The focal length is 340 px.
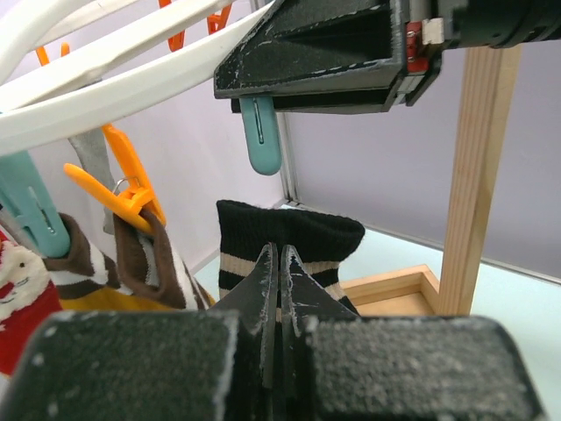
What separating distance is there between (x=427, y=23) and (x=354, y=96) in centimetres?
5.3

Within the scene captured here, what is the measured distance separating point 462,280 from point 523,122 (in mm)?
298

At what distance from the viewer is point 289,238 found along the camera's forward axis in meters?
0.154

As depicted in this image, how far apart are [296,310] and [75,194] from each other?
567 millimetres

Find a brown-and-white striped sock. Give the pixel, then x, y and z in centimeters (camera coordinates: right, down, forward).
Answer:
(150, 264), at (-7.2, 2.8, 18.5)

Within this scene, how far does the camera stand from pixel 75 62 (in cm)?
17.7

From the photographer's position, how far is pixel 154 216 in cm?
18.0

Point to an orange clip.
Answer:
(118,194)

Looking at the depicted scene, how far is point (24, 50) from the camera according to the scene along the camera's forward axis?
0.666 ft

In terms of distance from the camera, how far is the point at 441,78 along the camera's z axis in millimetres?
561

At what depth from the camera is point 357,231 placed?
0.541ft

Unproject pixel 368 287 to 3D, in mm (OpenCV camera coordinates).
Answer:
(137, 119, 551)

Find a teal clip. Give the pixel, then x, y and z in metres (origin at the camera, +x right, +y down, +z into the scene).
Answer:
[261, 135], at (-0.010, -0.037, 0.164)

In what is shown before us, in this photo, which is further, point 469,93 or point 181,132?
point 181,132

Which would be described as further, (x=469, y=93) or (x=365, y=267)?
(x=365, y=267)

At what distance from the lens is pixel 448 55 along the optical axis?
0.539 meters

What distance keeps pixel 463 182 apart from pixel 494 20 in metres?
0.229

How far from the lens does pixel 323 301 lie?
8.6cm

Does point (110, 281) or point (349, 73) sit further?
point (110, 281)

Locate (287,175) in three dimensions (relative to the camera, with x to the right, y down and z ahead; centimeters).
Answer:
(1.2, -9.9, 90.8)
